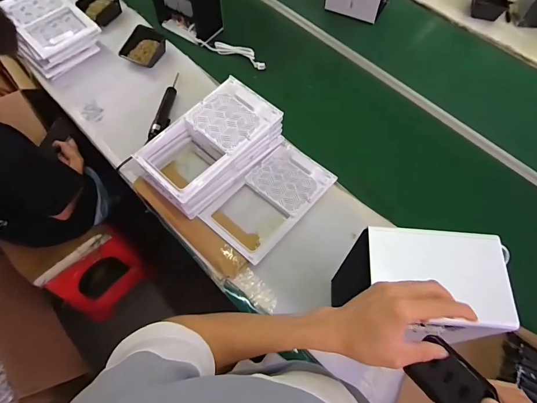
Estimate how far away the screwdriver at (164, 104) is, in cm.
109.3
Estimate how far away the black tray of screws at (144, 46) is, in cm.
119.9
